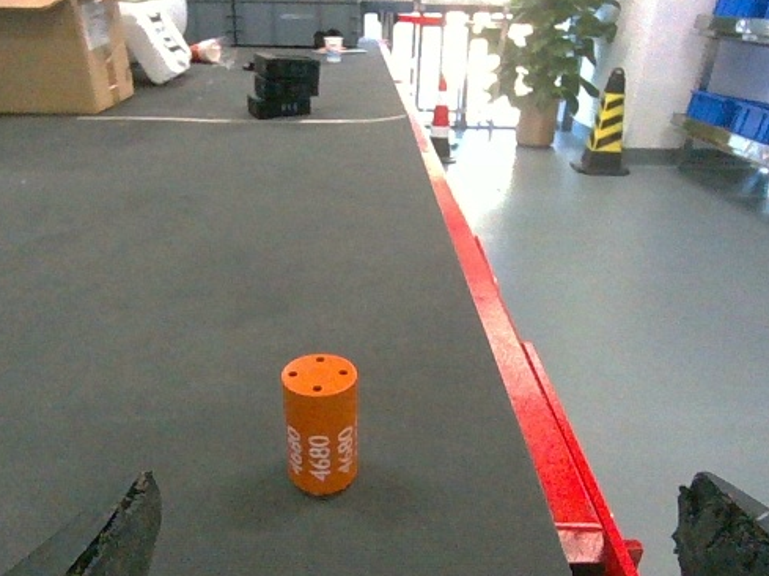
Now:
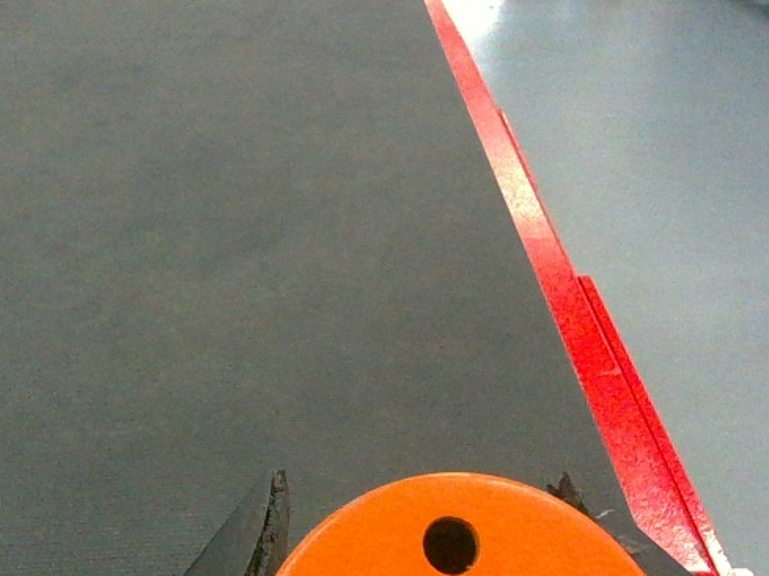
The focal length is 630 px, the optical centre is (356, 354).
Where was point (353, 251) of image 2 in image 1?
[347, 318]
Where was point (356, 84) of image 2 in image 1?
[363, 215]
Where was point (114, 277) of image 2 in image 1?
[161, 325]
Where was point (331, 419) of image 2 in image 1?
hidden
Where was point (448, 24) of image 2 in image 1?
[441, 179]
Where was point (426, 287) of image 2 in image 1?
[401, 343]
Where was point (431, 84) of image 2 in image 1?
[423, 218]
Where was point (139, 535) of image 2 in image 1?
[165, 477]
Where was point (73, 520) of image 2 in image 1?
[116, 465]
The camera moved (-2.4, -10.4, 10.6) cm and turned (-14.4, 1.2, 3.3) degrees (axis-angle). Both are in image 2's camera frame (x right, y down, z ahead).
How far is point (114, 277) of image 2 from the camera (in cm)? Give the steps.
In image 1: (161, 325)
Lens distortion: small
Without the rotation = (161, 325) rotated by (14.4, -1.2, -3.3) degrees = (132, 173)
Shift in y = 173 − 277 = -104 px
Pixels from centre = 173 − 354 = -181 px
Depth = (focal length × move down − pixels from centre × move ahead) ÷ shift = (630 × (-10.4) − (-181) × 10.6) ÷ (-104) = (-6552 − (-1918.6)) ÷ (-104) = -4633.4 ÷ (-104) = 44.6 cm
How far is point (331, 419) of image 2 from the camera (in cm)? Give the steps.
In image 1: hidden, so can't triangulate
Depth by eye ≈ 35.2 cm
